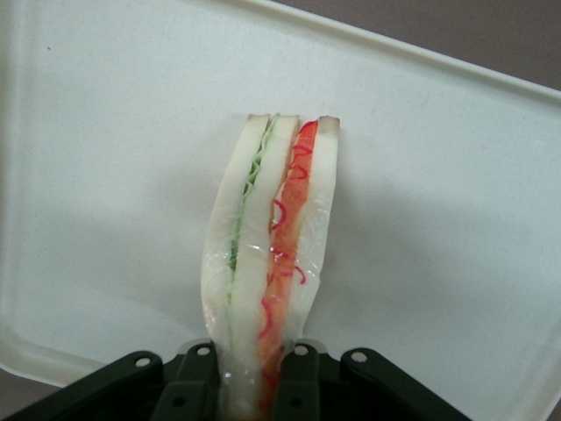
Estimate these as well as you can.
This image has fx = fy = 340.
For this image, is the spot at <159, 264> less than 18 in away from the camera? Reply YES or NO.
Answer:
YES
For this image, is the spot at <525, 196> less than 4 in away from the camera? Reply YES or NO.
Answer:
NO
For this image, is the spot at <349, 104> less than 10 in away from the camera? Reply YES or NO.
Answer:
YES
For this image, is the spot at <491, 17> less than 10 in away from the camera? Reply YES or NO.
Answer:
YES
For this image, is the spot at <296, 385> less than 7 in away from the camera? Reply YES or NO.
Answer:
YES
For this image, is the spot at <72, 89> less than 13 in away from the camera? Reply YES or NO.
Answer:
YES
